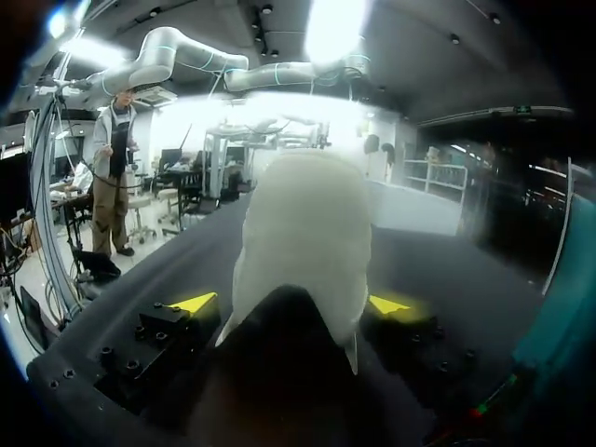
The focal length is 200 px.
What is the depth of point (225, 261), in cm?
22.2
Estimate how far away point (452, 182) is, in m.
2.631
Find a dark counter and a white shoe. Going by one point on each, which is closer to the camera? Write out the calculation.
Dark counter: pixel (186, 261), depth ≈ 20.8 cm
White shoe: pixel (303, 233), depth ≈ 6.6 cm
Comparison: 6.6 < 20.8
Closer to the camera: white shoe
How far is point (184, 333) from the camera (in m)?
0.062
